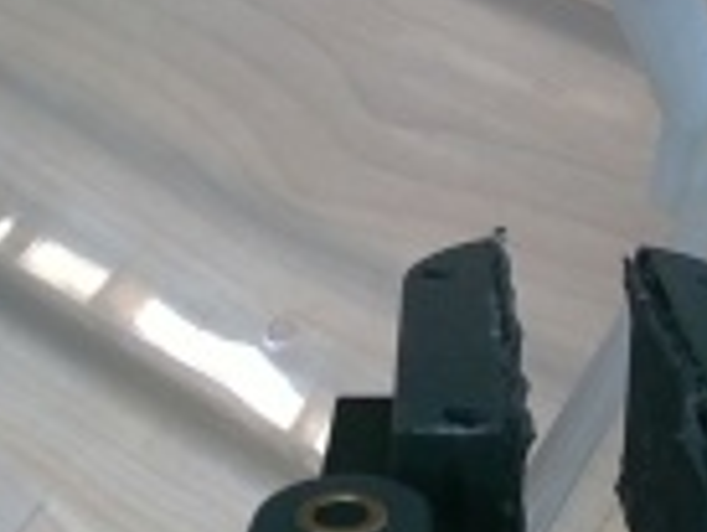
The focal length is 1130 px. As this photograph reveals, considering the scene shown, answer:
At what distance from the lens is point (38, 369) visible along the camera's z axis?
0.239 meters

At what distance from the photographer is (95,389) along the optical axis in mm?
234

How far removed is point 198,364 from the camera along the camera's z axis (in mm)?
234

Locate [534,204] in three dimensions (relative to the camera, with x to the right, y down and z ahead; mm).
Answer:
(39, -13, 240)

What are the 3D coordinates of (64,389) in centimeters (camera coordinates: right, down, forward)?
(-5.8, 2.5, 23.6)

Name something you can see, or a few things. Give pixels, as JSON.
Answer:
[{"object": "tray", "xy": [549, 451]}]

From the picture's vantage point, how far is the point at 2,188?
264 mm

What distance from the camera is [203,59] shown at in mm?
275

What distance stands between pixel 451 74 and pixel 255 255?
63 millimetres

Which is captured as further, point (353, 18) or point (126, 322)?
point (353, 18)

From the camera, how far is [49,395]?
0.774 feet

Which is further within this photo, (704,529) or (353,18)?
(353,18)

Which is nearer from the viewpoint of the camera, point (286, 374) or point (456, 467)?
point (456, 467)

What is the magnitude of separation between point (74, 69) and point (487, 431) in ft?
0.732

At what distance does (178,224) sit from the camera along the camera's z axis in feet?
0.825

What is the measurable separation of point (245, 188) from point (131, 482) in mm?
69

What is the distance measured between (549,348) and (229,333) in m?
0.066

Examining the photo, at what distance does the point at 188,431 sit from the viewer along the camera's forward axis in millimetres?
227
